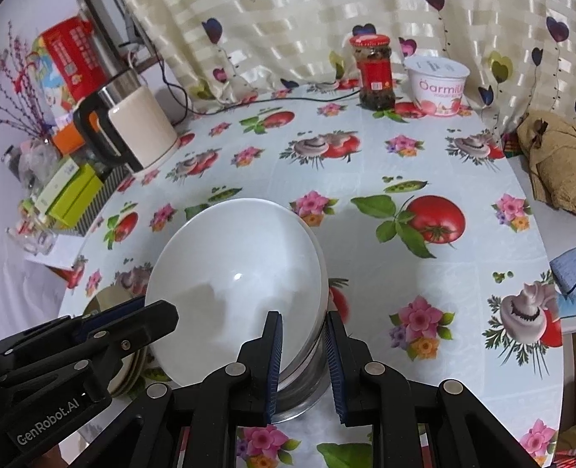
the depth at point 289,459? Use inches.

around 5.9 inches

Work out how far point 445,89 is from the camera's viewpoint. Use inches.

around 11.9 inches

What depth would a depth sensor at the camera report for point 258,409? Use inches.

around 2.5 inches

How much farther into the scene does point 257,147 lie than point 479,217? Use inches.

around 7.7 inches

